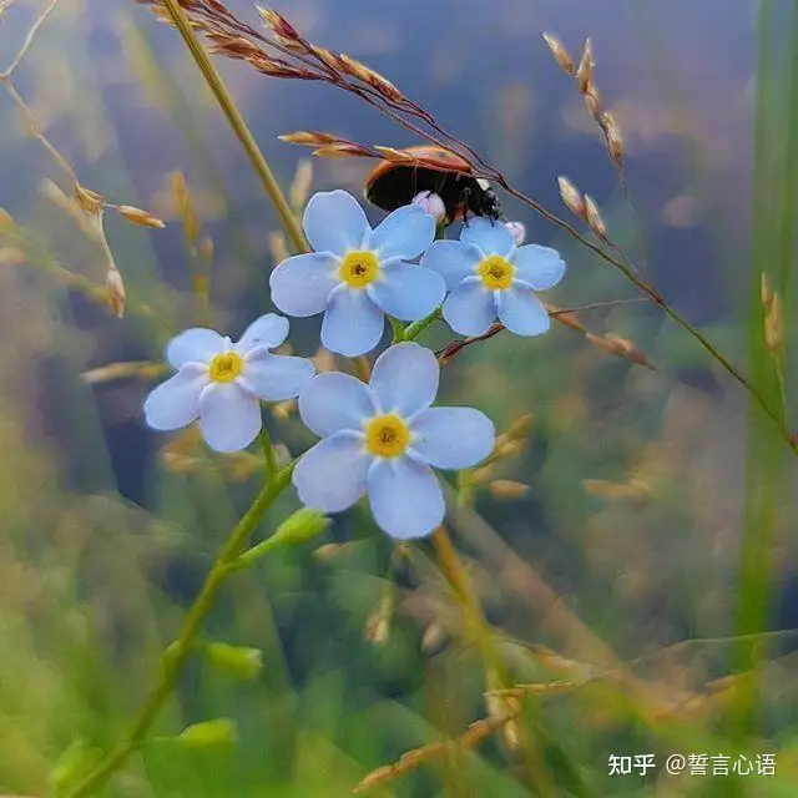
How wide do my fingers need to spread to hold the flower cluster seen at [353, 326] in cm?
Approx. 1.9 cm.

